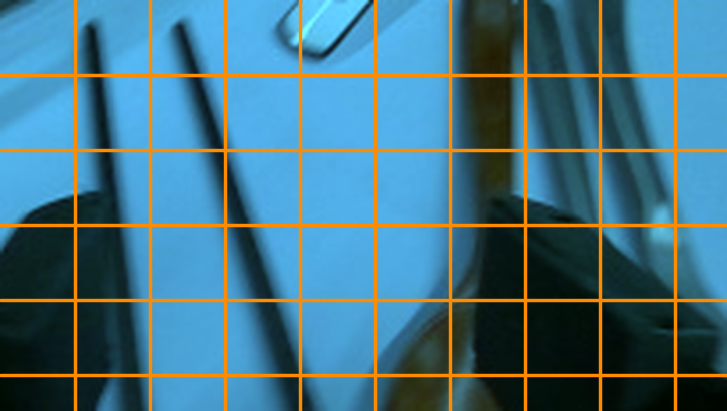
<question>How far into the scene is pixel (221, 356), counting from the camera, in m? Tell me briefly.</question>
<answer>In this image, the depth of pixel (221, 356) is roughly 0.153 metres.</answer>
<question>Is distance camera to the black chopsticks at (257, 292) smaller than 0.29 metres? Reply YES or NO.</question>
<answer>YES</answer>
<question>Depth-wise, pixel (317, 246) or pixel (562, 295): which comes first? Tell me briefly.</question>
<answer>Between pixel (317, 246) and pixel (562, 295), the lens is nearest to pixel (562, 295).</answer>
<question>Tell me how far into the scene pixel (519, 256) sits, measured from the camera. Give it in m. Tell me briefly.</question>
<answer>The camera sees pixel (519, 256) at a depth of 0.091 metres.</answer>
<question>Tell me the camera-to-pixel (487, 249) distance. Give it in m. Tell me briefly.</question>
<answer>The distance from the camera to pixel (487, 249) is 0.098 metres.</answer>
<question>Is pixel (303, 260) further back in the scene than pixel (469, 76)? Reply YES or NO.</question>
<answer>NO</answer>
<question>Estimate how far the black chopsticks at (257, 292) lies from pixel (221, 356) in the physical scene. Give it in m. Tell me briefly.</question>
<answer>A string stretched from pixel (221, 356) to the black chopsticks at (257, 292) would measure 0.016 metres.</answer>
